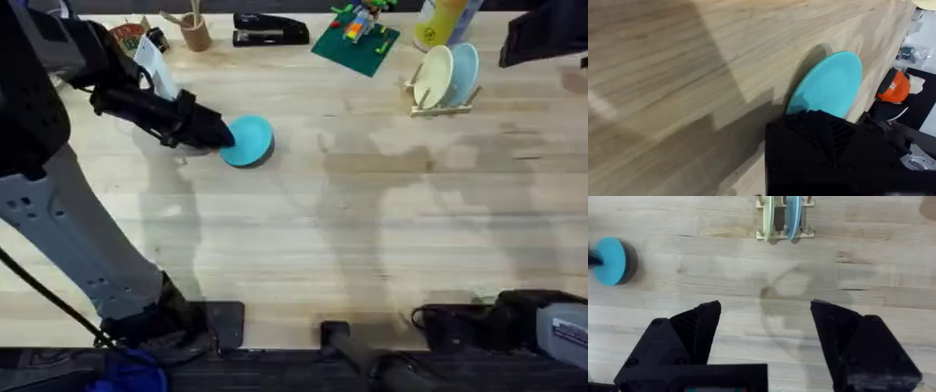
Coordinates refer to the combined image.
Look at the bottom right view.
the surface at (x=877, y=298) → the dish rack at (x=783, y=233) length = 25.3 centimeters
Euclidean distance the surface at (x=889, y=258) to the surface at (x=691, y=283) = 45.6 centimeters
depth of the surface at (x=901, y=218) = 43.2 centimeters
